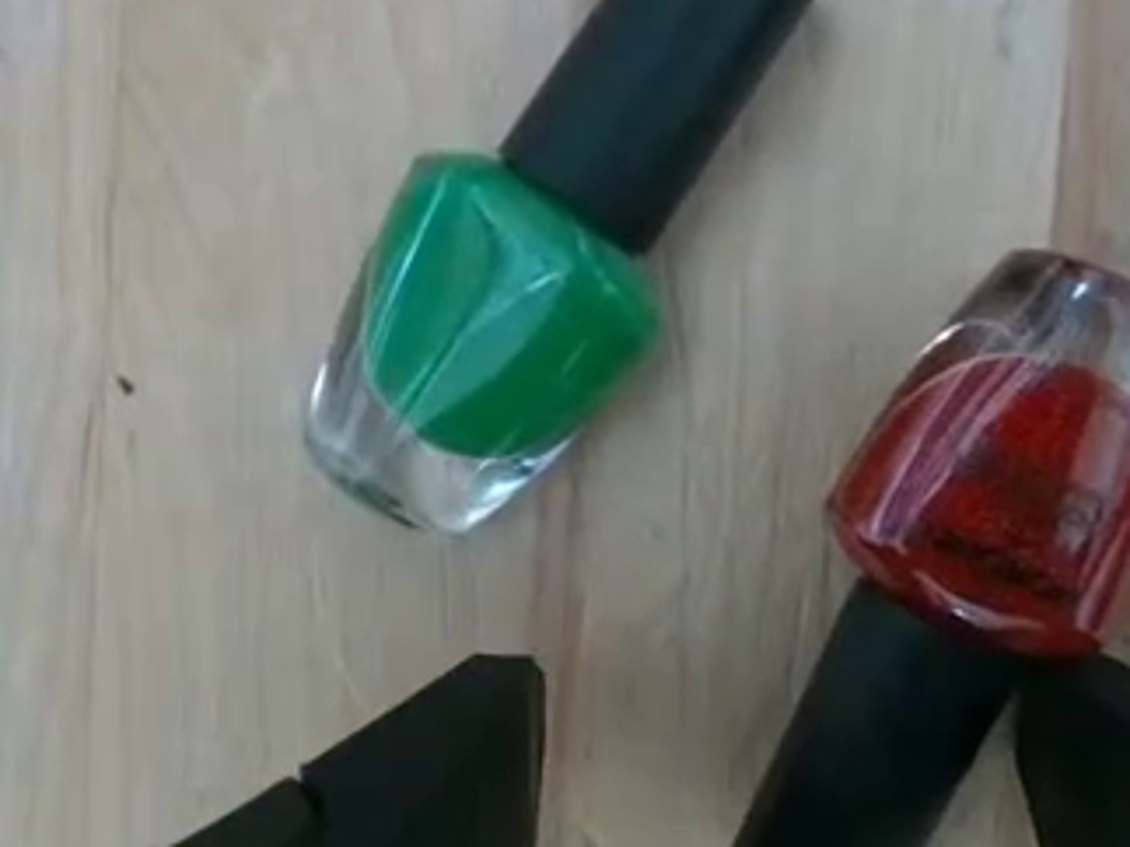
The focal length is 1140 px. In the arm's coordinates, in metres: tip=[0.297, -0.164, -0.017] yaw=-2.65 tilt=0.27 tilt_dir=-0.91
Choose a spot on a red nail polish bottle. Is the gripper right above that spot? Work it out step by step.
Red nail polish bottle: at (967, 596)
Spot straight below the gripper: (782, 674)
Error right in the image ≈ 0.013 m
Error up in the image ≈ 0.011 m
Image right, in the arm's axes = (cos(yaw), sin(yaw)) = (cos(-2.65), sin(-2.65)) = (-0.882, -0.472)
Image up, in the arm's axes = (-sin(yaw), cos(yaw)) = (0.472, -0.882)
Move = error right × image right + error up × image up = 0.013 × (-0.882, -0.472) + 0.011 × (0.472, -0.882) = (-0.006, -0.016) m
Target = tip + move = (0.297, -0.164) + (-0.006, -0.016) = (0.291, -0.180) m
Distance to move = √((-0.006)² + (-0.016)²) = 0.017 m
Lined up (within 0.02 m)? 0.017 < 0.02, so yes
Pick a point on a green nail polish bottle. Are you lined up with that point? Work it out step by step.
Green nail polish bottle: at (547, 211)
Spot straight below the gripper: (782, 674)
Error right in the image ≈ -0.020 m
Error up in the image ≈ 0.041 m
Image right, in the arm's axes = (cos(yaw), sin(yaw)) = (cos(-2.65), sin(-2.65)) = (-0.882, -0.472)
Image up, in the arm's axes = (-sin(yaw), cos(yaw)) = (0.472, -0.882)
Move = error right × image right + error up × image up = -0.020 × (-0.882, -0.472) + 0.041 × (0.472, -0.882) = (0.037, -0.027) m
Target = tip + move = (0.297, -0.164) + (0.037, -0.027) = (0.334, -0.191) m
Distance to move = √(0.037² + (-0.027)²) = 0.046 m
Lined up (within 0.02 m)? 0.046 ≥ 0.02, so no
